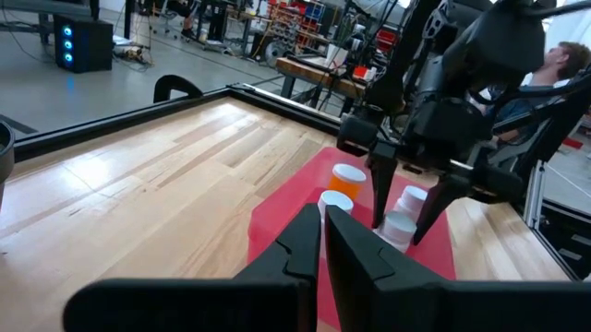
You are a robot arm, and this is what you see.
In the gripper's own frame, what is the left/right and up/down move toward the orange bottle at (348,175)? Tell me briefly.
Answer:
It's 5.4 cm to the right and 8.4 cm down.
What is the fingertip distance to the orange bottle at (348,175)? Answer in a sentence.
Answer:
The distance from the fingertips to the orange bottle at (348,175) is 28.2 cm.
